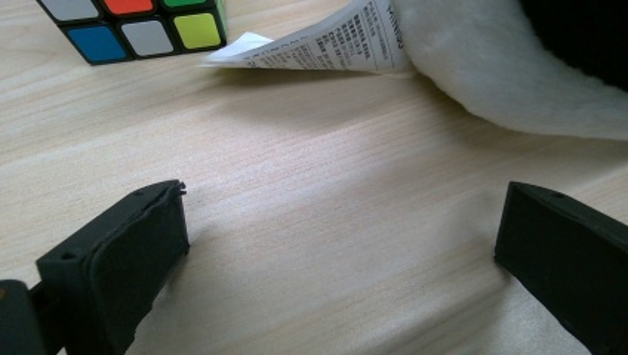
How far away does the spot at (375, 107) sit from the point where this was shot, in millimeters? Somewhere near 120 mm.
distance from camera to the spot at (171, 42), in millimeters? About 125 mm.
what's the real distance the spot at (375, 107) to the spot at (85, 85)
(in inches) 4.5 in
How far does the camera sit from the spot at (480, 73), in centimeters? That's 8.4 cm.
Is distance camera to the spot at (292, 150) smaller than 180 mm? Yes
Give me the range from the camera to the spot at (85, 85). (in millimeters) Approximately 125 mm.
